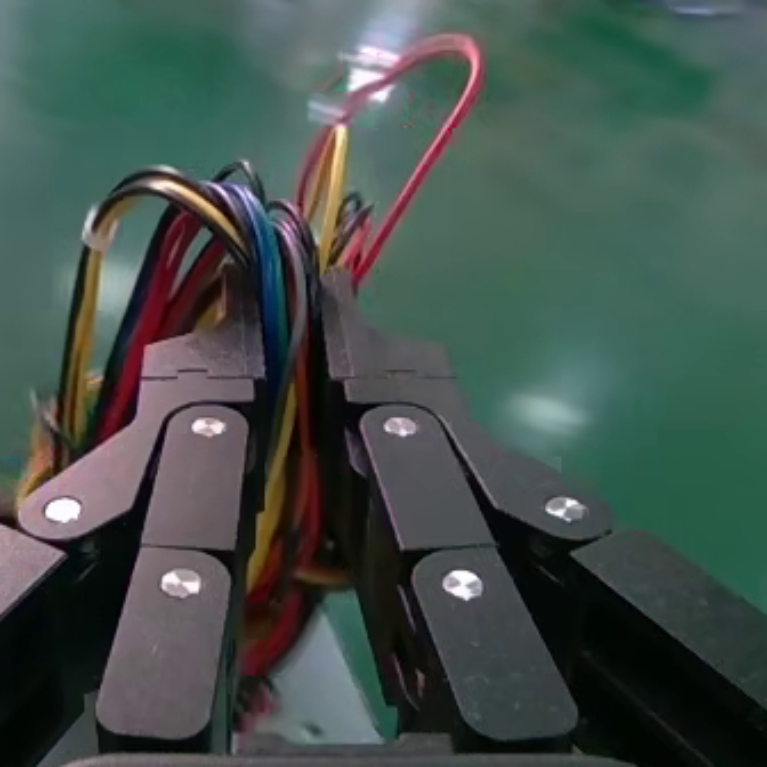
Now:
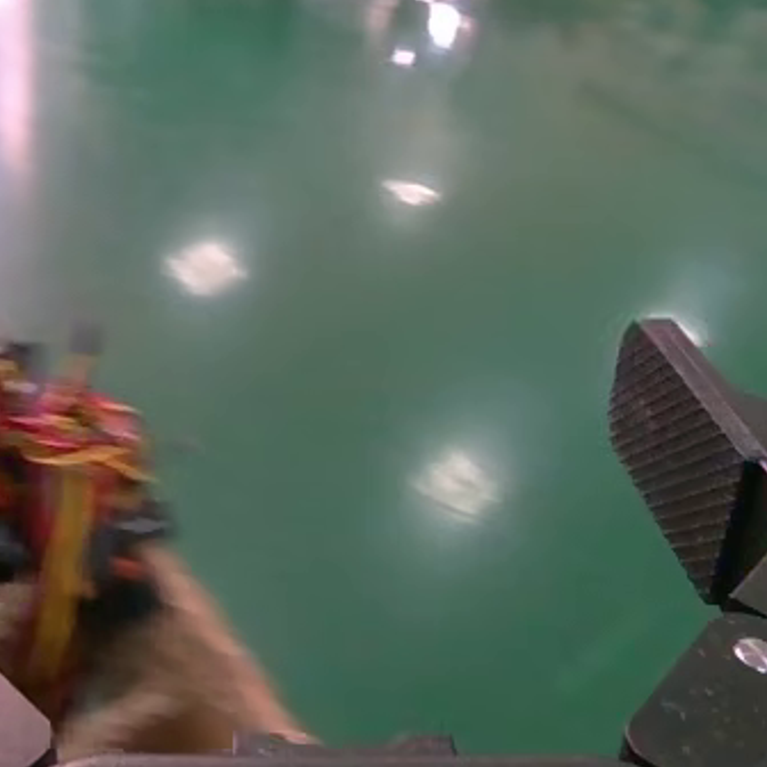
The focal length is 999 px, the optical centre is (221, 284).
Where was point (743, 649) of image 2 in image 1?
on the gripper
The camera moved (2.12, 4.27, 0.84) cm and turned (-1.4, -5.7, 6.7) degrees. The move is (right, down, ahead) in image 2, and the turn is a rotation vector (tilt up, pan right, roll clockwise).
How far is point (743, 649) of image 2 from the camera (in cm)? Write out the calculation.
Same point in image 1: it moves with the camera, so can't triangulate
Depth ~ 7.9 cm
